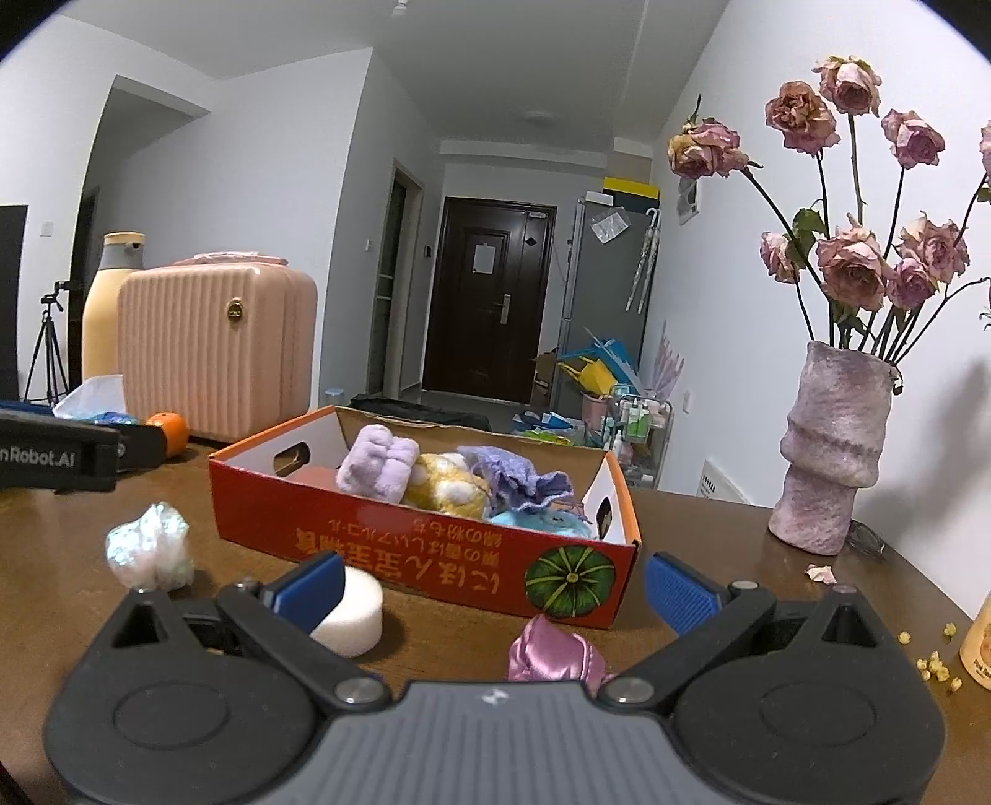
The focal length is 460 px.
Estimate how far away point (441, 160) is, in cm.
413.2
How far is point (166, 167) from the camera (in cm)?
243.3
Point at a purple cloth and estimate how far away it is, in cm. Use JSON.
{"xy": [518, 487], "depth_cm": 35.9}
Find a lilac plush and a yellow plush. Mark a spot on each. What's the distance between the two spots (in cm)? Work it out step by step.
Lilac plush: pixel (376, 468), depth ≈ 36.1 cm
Yellow plush: pixel (441, 485), depth ≈ 40.8 cm
Offset across the image ≈ 5.0 cm
Depth offset = 40.8 - 36.1 = 4.7 cm
Total distance = √(offset across the image² + depth offset²) = √(5.0² + 4.7²) = 6.9 cm
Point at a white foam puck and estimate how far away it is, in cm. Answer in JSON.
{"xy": [352, 630], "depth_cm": 23.9}
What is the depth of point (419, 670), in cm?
24.7
